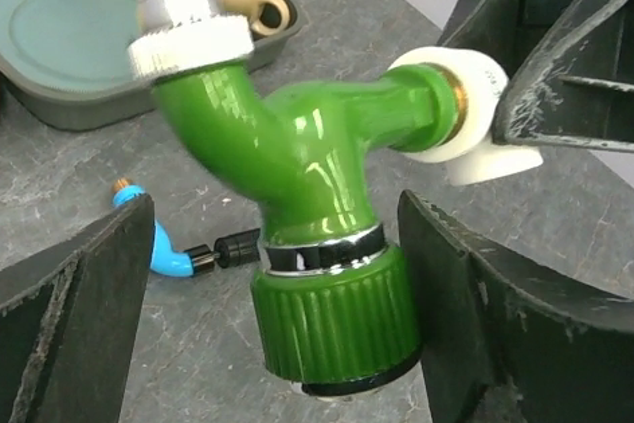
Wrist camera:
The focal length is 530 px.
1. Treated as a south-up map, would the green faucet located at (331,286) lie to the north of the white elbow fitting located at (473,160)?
yes
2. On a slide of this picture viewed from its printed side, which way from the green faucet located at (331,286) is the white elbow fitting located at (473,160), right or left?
right
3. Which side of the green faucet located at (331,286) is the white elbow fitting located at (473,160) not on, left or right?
left
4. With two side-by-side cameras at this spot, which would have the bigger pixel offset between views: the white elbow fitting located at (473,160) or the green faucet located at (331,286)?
the green faucet
